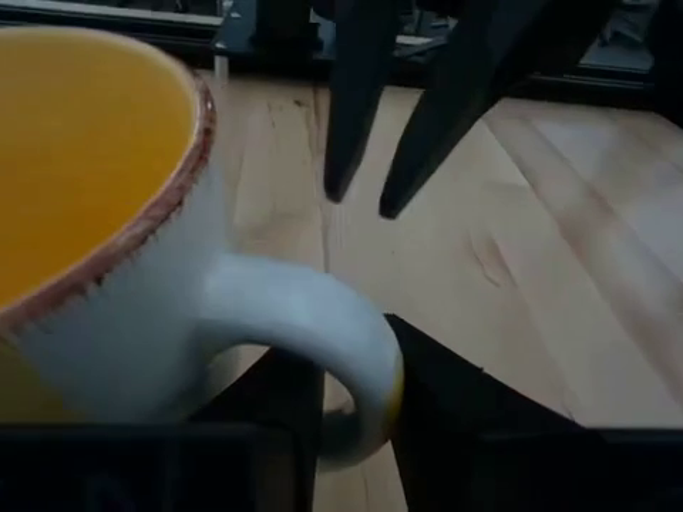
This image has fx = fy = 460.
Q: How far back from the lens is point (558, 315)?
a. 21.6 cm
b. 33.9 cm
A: a
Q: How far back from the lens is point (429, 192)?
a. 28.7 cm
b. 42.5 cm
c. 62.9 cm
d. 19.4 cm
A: a
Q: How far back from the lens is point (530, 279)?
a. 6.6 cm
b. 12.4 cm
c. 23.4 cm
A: c
